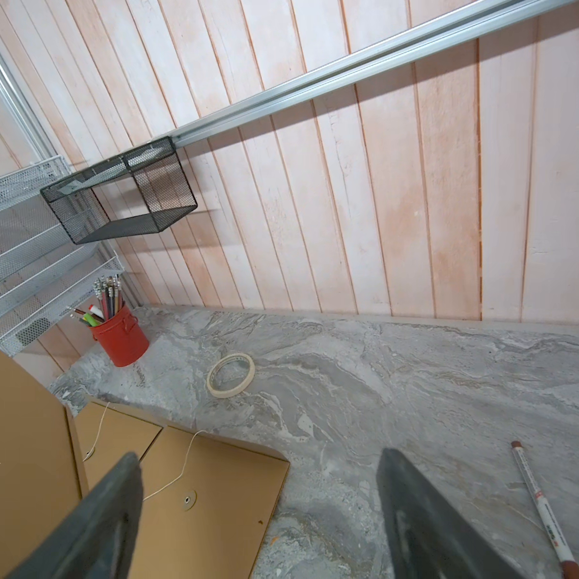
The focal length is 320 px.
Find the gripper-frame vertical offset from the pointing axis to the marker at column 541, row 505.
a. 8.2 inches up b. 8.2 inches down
b

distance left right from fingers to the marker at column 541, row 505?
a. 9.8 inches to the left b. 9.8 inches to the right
b

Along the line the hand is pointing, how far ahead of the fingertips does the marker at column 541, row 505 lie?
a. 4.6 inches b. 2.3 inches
a

